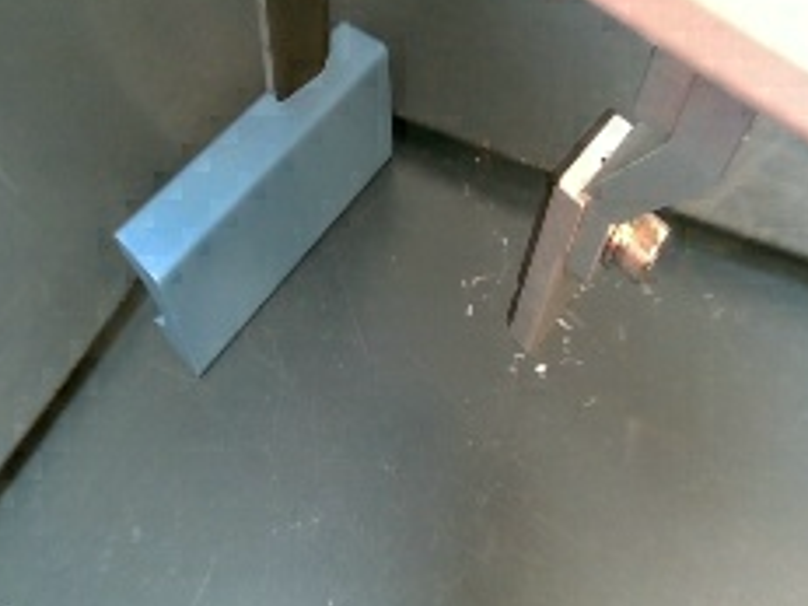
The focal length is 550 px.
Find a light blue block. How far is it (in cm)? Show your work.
Pixel: (215, 243)
Endpoints: (158, 303), (385, 76)
Apparent span = √((385 − 158)² + (303 − 76)²) = 321 px
Real span ≈ 10.0 cm
Depth = focal length × real span / apparent span = 550 × 10.0 / 321 = 17.1 cm
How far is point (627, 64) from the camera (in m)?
0.185
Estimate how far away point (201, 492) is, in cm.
16.0
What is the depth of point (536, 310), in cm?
12.9
